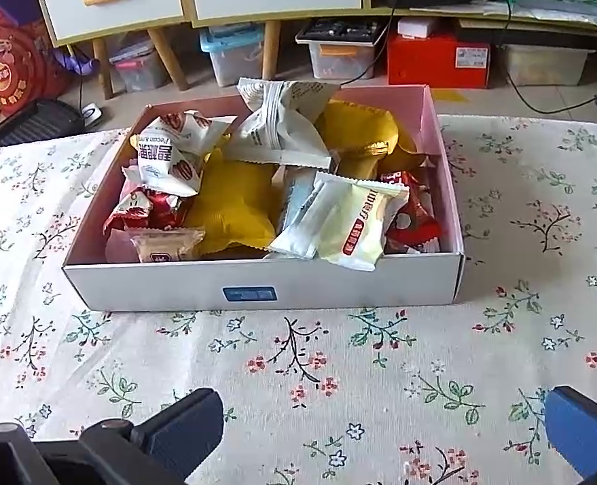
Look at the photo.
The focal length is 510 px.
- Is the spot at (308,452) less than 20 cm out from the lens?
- No.
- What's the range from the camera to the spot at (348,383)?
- Maybe 27.7 cm.
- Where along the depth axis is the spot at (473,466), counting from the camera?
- The camera is 23.1 cm from the spot at (473,466).
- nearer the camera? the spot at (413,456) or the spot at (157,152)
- The spot at (413,456), it seems.
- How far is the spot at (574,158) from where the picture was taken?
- 39.2 cm, roughly.
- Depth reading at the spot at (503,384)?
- 26.2 cm, roughly.
